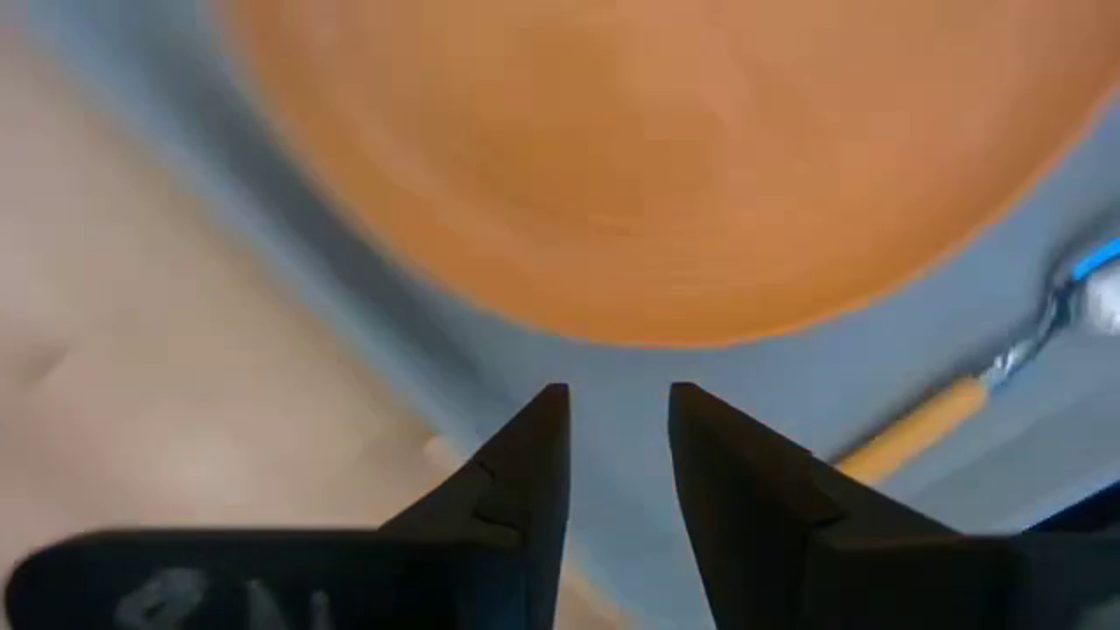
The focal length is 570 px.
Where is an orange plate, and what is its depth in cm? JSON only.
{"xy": [671, 172], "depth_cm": 19.0}
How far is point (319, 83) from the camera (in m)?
0.177
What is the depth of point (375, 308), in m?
0.204
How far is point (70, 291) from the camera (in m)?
0.203
